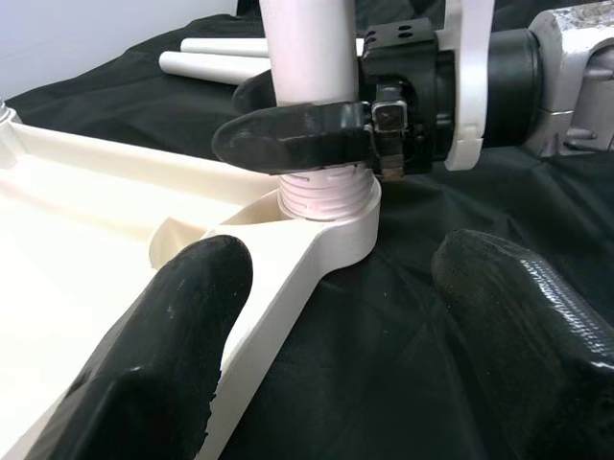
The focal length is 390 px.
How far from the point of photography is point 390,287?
198 mm

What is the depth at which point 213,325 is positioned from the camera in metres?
0.073

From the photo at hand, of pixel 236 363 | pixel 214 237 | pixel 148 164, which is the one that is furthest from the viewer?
pixel 148 164

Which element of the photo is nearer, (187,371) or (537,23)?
(187,371)

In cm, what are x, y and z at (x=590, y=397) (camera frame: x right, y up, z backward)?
(4.0, -2.4, -5.5)

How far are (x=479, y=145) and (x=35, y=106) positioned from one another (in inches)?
19.73

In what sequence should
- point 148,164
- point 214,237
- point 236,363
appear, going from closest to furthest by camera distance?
point 214,237 → point 236,363 → point 148,164

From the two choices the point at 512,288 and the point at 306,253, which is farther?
the point at 306,253

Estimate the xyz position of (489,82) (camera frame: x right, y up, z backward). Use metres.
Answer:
(0.066, 0.054, -0.144)

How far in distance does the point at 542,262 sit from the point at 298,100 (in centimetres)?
11.4

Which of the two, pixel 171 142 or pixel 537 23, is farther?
pixel 171 142

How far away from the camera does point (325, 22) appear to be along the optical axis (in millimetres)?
142

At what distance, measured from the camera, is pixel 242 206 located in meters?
0.228

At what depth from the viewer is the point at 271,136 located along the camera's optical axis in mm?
148

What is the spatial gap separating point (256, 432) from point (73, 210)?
192mm

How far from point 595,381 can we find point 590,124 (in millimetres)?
134

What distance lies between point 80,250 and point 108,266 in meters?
0.029

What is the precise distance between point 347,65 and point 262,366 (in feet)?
0.412

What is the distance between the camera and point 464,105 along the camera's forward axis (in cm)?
14.1

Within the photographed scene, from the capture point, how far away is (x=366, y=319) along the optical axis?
0.612ft

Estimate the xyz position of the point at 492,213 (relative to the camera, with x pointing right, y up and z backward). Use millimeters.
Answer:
(106, 9, -228)

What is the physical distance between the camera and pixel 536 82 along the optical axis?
5.66 inches

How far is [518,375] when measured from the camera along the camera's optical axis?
66 mm
